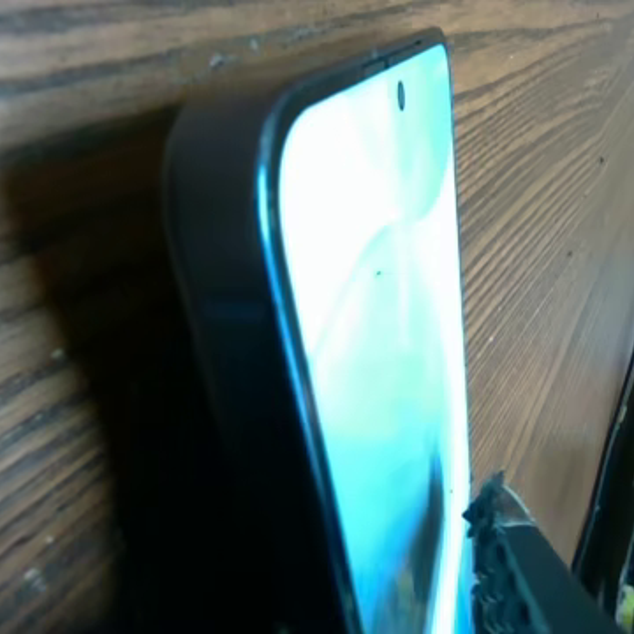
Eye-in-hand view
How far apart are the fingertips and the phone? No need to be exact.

approx. 6 cm

